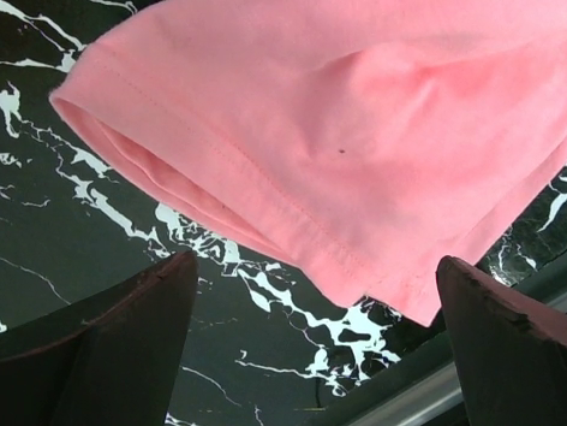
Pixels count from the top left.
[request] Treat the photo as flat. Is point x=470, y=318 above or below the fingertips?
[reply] below
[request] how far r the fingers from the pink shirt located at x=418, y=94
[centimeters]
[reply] 7.7
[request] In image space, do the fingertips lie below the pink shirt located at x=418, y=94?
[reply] yes
